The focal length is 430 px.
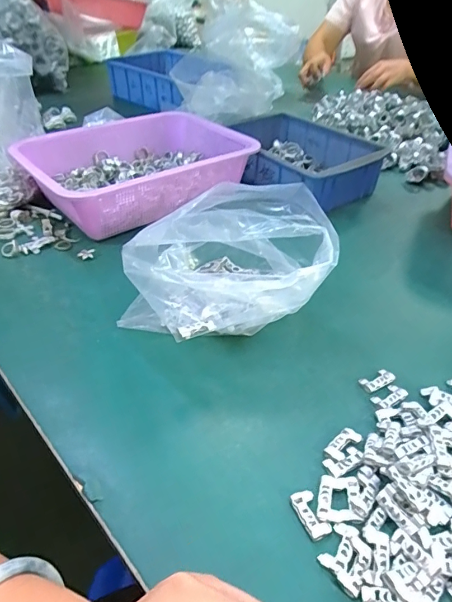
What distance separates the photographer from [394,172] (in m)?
0.737

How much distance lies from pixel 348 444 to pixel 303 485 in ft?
0.159

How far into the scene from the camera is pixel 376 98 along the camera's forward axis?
2.971ft

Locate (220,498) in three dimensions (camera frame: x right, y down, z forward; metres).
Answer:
(-0.004, 0.137, 0.295)

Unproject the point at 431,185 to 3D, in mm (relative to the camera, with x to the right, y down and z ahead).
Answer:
(338, -191, 701)

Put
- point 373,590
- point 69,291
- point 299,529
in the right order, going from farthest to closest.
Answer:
point 69,291
point 299,529
point 373,590

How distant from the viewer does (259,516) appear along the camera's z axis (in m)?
0.286

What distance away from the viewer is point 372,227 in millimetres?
599

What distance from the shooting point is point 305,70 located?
1.054m

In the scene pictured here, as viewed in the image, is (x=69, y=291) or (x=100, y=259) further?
(x=100, y=259)

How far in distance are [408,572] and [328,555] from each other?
4.6 centimetres

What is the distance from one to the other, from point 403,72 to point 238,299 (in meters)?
0.986

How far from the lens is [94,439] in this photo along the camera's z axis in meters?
0.326

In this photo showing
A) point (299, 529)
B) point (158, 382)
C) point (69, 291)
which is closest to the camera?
point (299, 529)

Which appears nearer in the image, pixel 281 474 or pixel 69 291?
pixel 281 474

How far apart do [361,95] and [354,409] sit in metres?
0.810

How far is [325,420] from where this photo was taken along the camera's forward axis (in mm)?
344

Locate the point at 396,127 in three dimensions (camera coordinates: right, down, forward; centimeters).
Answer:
(33.2, -33.9, 83.0)

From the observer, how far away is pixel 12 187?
58.4cm

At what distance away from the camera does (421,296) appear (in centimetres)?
47.9

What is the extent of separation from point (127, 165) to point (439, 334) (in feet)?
1.661

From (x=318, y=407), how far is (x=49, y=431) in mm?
216

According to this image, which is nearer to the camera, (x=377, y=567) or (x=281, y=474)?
(x=377, y=567)
